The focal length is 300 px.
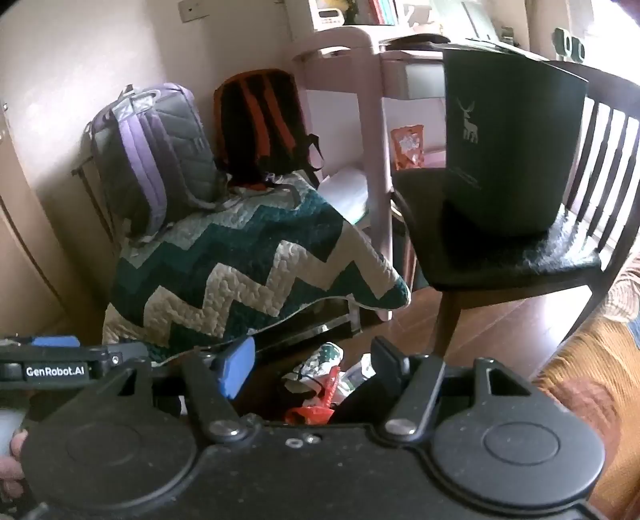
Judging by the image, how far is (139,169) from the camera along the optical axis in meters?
0.62

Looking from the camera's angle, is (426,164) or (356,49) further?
(426,164)

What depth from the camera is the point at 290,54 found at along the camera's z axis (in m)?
0.73

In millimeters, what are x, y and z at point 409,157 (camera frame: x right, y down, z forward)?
(363, -450, 1075)

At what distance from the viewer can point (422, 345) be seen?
0.82 metres

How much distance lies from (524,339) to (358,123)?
960 mm

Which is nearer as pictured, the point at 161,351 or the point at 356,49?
the point at 356,49

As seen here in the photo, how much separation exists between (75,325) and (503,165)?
1385 millimetres

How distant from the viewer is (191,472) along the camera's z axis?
42 millimetres

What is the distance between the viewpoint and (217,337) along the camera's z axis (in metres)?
0.66

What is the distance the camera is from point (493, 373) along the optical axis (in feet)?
0.25

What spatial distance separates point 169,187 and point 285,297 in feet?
1.44

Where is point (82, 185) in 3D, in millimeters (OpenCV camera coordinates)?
(-760, -277, 700)

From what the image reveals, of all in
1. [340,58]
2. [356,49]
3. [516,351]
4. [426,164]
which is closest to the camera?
[356,49]

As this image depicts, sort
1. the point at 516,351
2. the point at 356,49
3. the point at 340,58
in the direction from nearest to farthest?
1. the point at 356,49
2. the point at 340,58
3. the point at 516,351

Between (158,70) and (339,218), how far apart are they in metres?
0.73

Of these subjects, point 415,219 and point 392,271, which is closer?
point 415,219

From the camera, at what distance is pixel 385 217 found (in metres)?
0.68

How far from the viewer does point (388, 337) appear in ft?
2.84

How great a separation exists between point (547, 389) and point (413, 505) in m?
0.39

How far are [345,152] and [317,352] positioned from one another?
0.74 metres

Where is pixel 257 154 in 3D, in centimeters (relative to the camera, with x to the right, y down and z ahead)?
(-18.1, -35.5, 83.6)

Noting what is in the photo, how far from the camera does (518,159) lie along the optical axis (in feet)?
1.09
